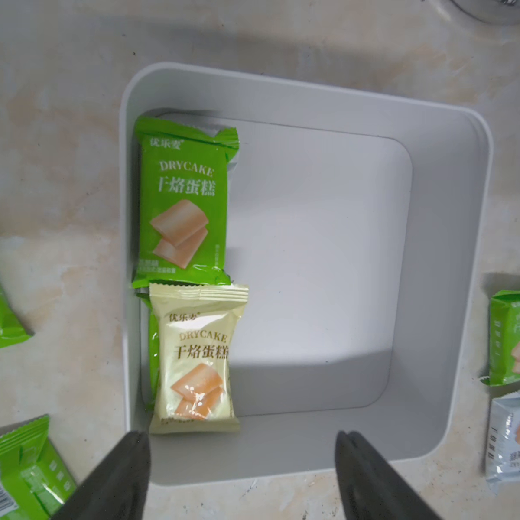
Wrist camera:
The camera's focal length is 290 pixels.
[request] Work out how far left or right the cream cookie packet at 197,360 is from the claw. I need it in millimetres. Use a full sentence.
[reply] To line the gripper up with the cream cookie packet at 197,360, it needs to move 18 mm to the left.
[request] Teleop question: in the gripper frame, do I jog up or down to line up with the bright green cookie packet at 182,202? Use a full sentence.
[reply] In the end effector's frame, the vertical direction toward the bright green cookie packet at 182,202 is up.
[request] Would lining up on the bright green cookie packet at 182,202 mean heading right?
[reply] no
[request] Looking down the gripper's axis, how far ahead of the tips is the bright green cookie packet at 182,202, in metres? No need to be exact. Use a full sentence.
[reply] The gripper's remaining advance to be level with the bright green cookie packet at 182,202 is 0.08 m.
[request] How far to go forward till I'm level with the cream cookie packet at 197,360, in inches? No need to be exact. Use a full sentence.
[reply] Moving straight along its axis, the tool tip reaches the level of the cream cookie packet at 197,360 after 2 in.
